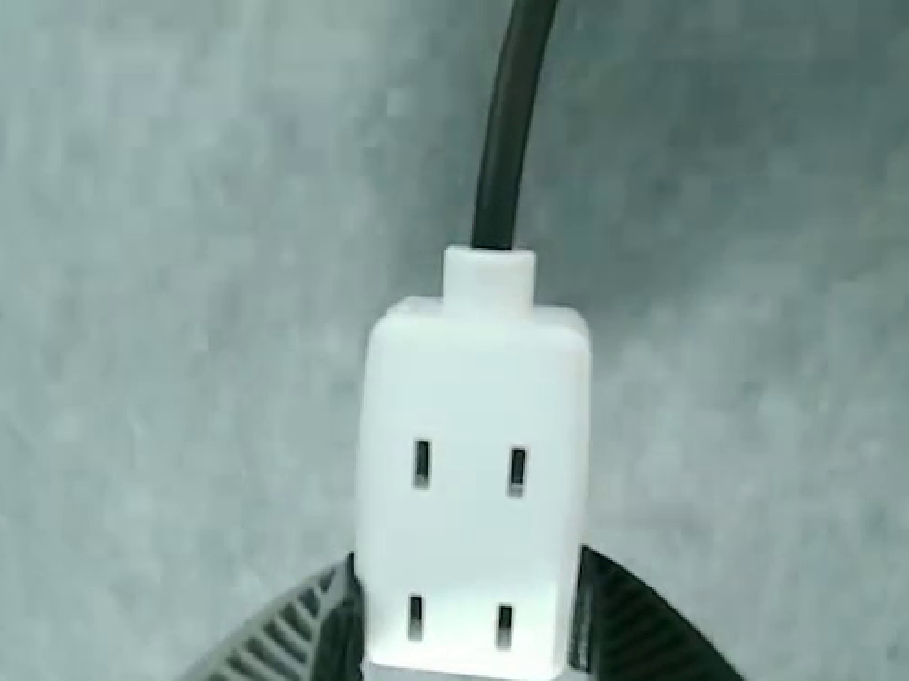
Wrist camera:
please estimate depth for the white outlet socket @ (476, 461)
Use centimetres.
10.9
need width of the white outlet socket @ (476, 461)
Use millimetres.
31
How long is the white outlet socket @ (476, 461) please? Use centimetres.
5.9
